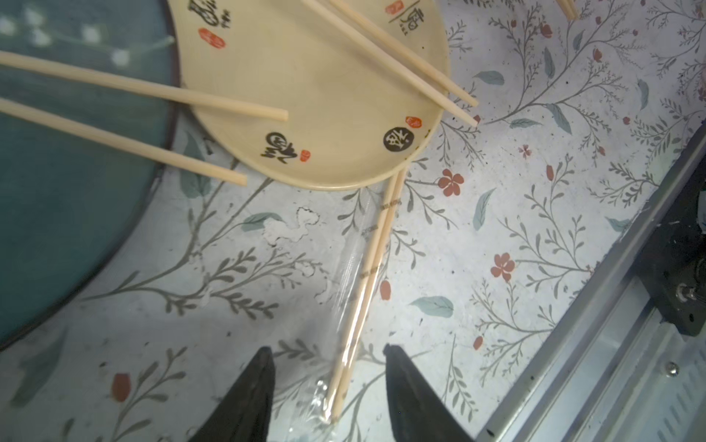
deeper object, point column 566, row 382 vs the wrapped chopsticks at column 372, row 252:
Point column 566, row 382.
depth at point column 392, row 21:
14.9cm.
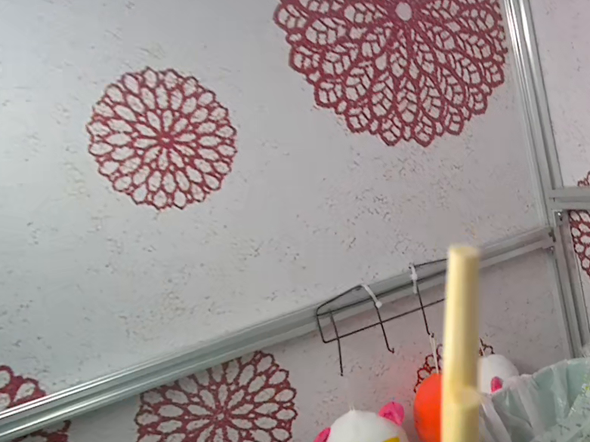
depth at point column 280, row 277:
77.1cm.
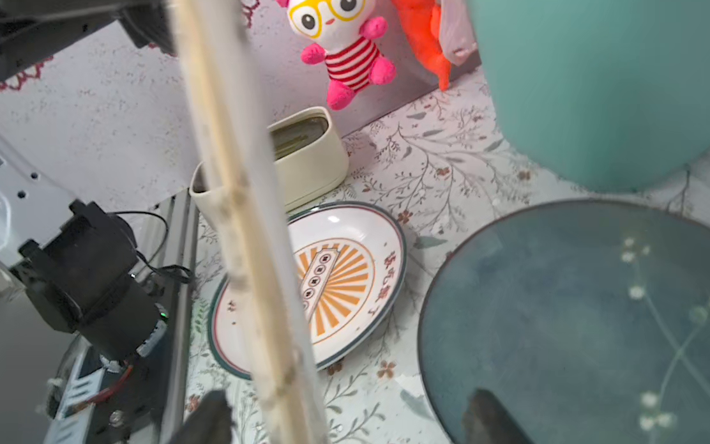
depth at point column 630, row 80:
30.6cm.
